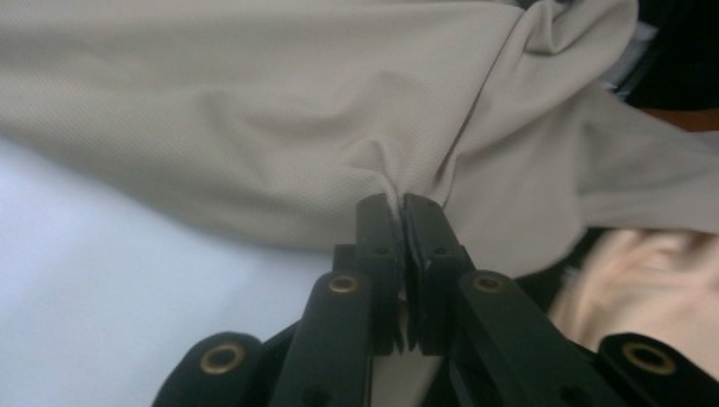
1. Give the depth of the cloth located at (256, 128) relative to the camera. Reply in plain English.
0.129 metres, roughly.
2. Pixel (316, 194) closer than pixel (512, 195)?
Yes
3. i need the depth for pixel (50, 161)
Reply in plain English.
Depth: 0.121 metres.
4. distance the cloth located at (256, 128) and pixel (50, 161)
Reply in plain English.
Straight line: 0.068 metres.
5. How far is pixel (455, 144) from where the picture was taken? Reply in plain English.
The camera is 0.142 metres from pixel (455, 144).
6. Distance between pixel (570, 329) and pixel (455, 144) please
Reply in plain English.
They're about 0.114 metres apart.
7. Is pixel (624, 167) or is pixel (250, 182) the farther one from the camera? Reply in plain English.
Pixel (624, 167), I'd say.
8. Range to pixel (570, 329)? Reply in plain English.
About 0.179 metres.
